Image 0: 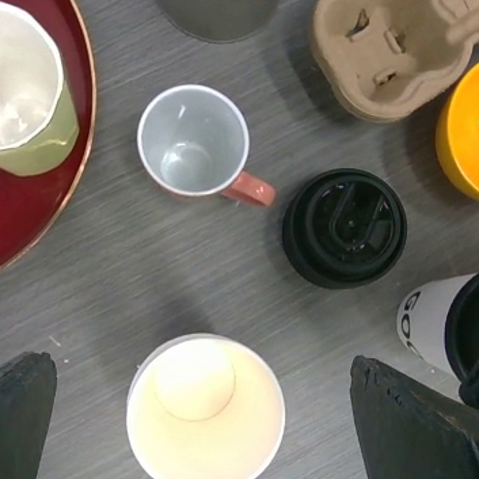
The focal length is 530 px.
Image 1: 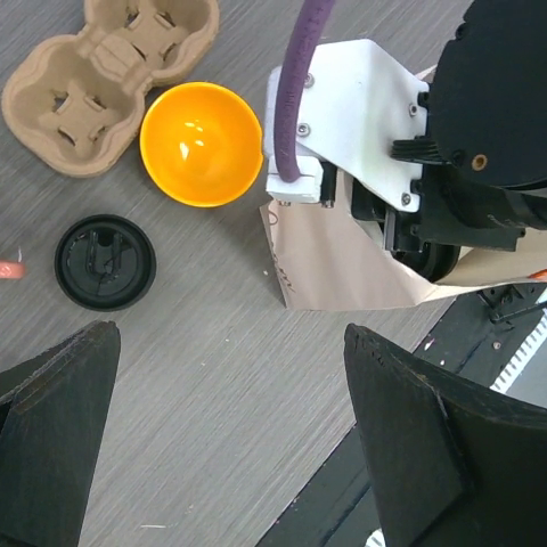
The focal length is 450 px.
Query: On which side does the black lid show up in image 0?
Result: right
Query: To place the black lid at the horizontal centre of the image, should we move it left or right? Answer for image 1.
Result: right
